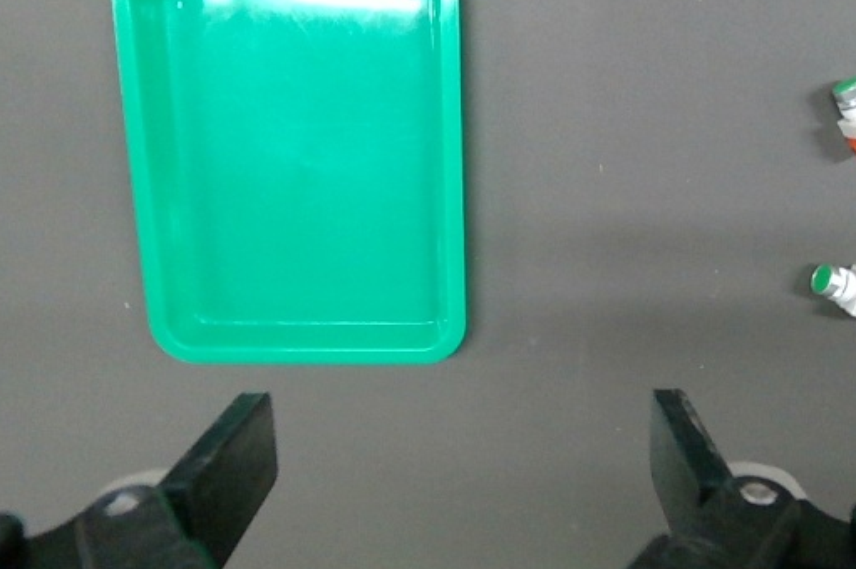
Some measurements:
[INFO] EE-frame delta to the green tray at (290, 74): Left 16 cm, up 12 cm and forward 37 cm.
